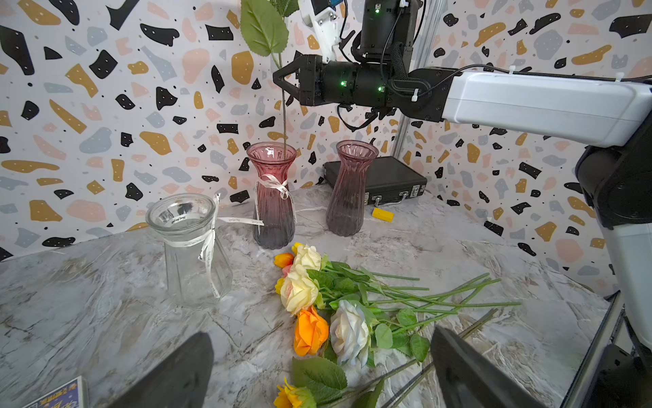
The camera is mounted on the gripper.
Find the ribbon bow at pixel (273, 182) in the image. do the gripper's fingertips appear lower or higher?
lower
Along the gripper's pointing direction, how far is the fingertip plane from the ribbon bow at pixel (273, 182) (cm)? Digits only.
36.3
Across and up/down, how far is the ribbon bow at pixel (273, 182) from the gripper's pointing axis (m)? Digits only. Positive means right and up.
[-0.095, -0.066]
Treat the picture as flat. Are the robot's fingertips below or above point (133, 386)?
above
